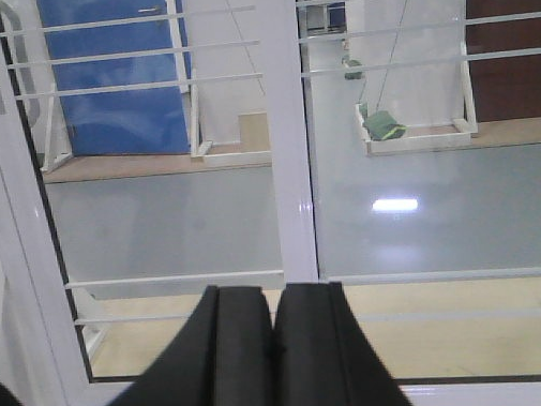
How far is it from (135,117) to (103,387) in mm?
725

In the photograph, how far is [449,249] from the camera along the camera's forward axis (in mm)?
1180

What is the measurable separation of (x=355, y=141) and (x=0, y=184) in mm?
795

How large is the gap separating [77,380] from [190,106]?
790 millimetres

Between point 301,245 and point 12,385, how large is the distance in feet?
2.631

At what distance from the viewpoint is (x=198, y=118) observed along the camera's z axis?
1151 millimetres

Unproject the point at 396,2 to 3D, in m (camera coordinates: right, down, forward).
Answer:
(0.244, -0.386, 1.016)

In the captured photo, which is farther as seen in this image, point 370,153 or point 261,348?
point 370,153

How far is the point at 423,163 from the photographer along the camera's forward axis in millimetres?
1123

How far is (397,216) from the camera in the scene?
45.97 inches

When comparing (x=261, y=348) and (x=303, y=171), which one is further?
(x=303, y=171)

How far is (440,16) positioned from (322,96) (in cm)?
27.1

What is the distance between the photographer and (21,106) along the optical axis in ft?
3.802

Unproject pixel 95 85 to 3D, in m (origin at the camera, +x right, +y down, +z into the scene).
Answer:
(-0.377, -0.255, 1.147)

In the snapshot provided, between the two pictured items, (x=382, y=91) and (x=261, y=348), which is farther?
(x=382, y=91)

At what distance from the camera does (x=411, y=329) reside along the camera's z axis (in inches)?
49.70

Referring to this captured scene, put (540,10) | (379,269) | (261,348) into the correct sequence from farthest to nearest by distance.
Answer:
(379,269) > (540,10) > (261,348)

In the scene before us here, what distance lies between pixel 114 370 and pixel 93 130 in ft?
2.102

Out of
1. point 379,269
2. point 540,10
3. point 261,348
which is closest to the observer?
point 261,348

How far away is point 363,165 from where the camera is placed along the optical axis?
113.8 centimetres

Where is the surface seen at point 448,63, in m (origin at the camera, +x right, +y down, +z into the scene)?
(0.353, -0.277, 1.049)

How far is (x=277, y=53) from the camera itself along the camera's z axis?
1.058 metres

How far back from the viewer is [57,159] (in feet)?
3.995
